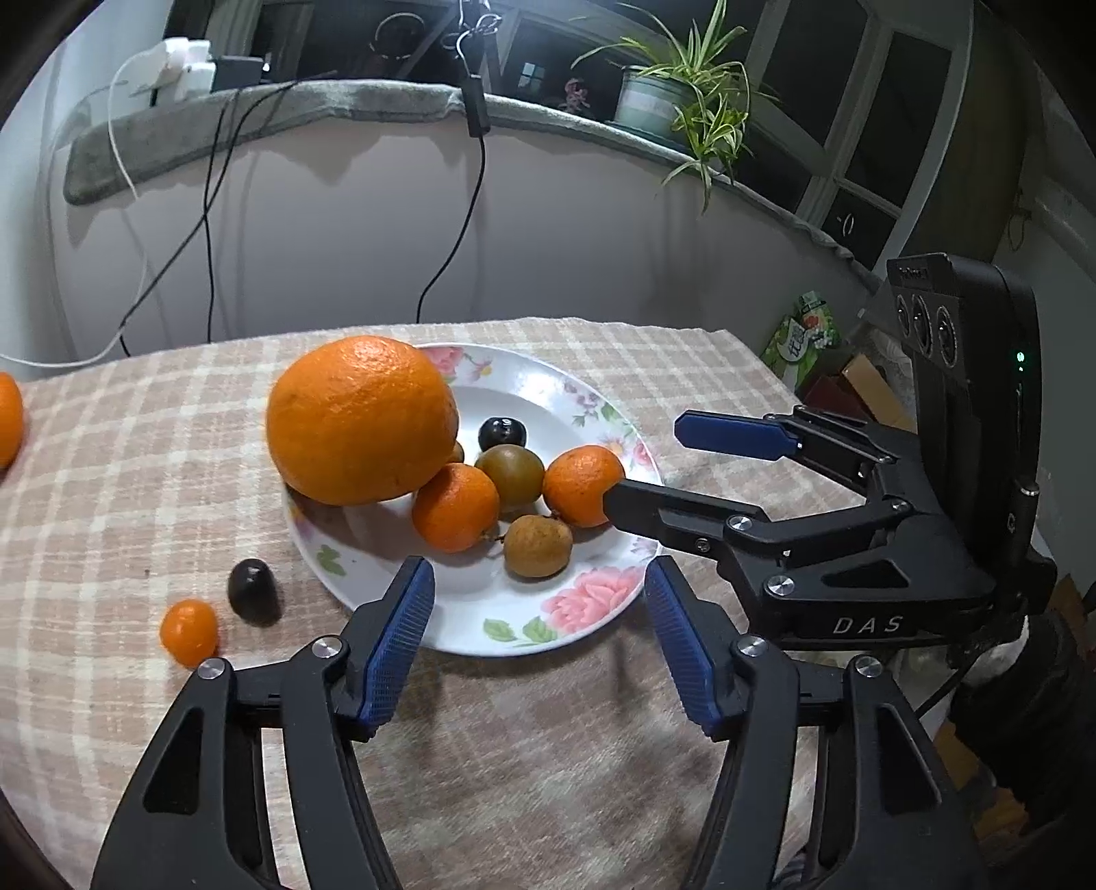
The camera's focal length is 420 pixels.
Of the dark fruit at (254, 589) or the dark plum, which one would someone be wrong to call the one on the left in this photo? the dark plum
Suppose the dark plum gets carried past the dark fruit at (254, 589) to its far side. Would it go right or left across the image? left
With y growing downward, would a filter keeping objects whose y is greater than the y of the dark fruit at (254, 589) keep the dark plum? no
